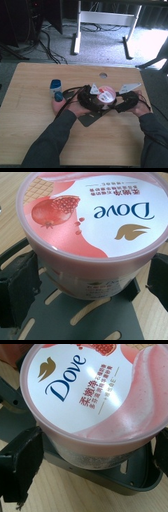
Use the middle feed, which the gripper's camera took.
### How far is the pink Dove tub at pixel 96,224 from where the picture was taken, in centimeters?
7 centimeters

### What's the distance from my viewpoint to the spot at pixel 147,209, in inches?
3 inches

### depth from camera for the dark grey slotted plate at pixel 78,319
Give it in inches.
7 inches

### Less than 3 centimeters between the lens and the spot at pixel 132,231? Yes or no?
No

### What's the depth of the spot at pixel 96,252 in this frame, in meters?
0.06 meters

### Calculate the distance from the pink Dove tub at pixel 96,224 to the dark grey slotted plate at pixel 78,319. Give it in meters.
0.14 meters

